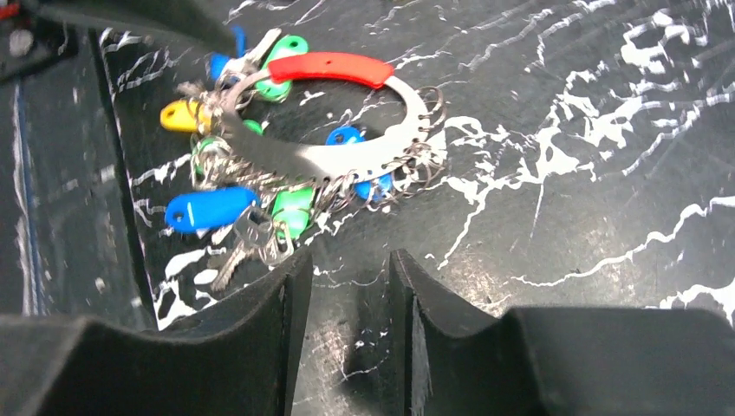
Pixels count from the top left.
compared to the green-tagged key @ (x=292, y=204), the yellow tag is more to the left in this shot.
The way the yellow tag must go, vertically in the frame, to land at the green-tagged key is down.
